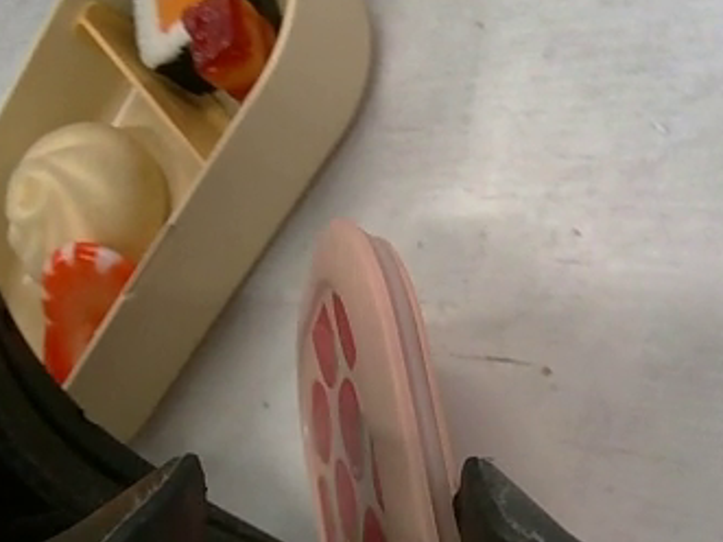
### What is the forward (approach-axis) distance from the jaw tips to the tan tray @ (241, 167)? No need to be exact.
Roughly 0.11 metres ahead of the tips.

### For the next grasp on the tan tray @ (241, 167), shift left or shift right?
Left, that's it.

